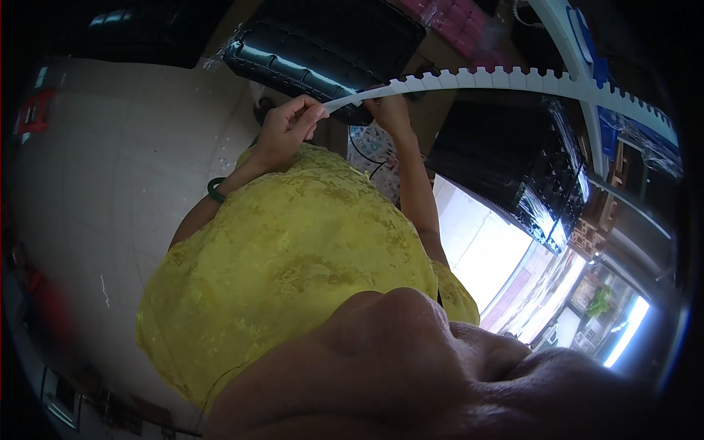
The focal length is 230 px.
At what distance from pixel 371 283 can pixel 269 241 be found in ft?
0.359

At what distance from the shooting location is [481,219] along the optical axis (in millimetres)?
1808

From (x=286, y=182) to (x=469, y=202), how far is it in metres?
1.846

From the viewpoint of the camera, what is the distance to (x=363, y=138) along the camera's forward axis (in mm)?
1076

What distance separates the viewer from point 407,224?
11.45 inches

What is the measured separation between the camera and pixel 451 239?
1.858m

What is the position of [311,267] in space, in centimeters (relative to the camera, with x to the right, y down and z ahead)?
(-3.1, 3.1, 21.8)

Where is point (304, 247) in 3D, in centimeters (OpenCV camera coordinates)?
(-4.0, 1.3, 23.4)

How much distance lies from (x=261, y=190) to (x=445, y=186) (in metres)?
1.625

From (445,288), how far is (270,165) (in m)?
0.295

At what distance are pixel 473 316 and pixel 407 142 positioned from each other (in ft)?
1.058

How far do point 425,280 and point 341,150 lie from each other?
75.8 cm

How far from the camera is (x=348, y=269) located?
222 millimetres

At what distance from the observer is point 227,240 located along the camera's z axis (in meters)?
0.203

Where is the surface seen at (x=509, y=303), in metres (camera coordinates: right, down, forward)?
(2.770, 1.127, 2.874)

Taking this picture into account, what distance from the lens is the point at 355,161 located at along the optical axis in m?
1.151

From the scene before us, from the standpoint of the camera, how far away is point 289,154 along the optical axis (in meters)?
0.294

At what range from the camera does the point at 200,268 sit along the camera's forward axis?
17.9cm
